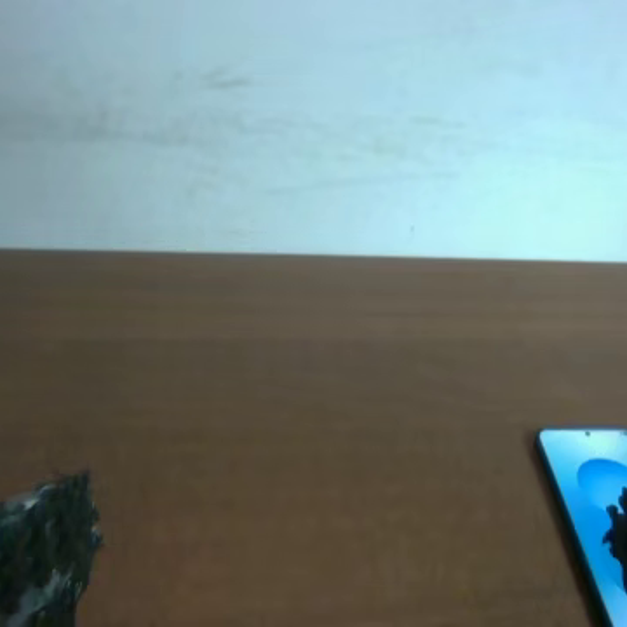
With the gripper as reference, the phone sits to the right.
Measured along the approach axis, the fingertips are short of the phone by 23 cm.
